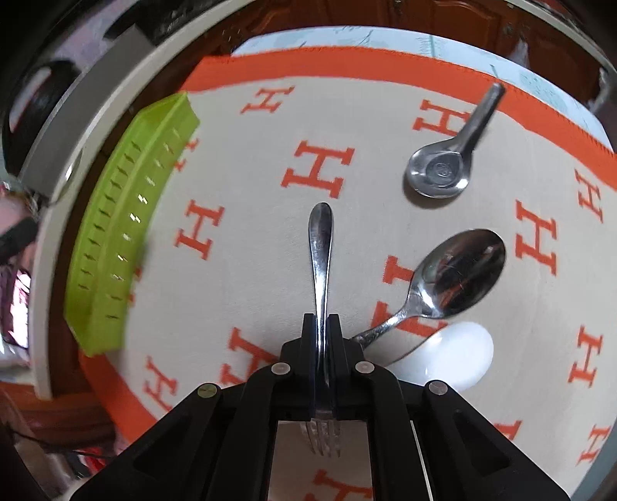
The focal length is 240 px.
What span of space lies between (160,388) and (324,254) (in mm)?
189

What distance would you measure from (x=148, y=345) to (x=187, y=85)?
37.4 centimetres

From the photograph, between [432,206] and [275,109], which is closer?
[432,206]

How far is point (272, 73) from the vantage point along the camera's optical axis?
0.214 m

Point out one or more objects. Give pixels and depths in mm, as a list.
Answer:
- large steel spoon (455, 270): 108 mm
- steel soup spoon (444, 166): 134 mm
- green tray (127, 216): 170 mm
- white ceramic spoon (451, 358): 104 mm
- steel fork (321, 247): 134 mm

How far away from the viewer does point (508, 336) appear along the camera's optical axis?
0.354 ft

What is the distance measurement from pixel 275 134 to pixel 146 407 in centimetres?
28.9

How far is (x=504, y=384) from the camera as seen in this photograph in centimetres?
10.1

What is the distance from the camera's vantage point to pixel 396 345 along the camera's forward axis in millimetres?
125

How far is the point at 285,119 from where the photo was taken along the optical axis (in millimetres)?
185

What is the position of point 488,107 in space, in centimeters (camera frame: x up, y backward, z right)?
(11.5, -11.1, 12.4)

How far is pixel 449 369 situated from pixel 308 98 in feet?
0.799

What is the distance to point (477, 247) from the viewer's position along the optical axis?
0.342ft

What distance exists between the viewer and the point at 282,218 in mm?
160

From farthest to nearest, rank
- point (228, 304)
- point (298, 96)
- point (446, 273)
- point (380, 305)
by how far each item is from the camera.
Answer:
point (298, 96) → point (228, 304) → point (380, 305) → point (446, 273)

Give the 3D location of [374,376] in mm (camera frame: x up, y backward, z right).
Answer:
(-39, -74, 19)

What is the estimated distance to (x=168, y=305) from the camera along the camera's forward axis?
17.0cm

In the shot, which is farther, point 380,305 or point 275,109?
point 275,109
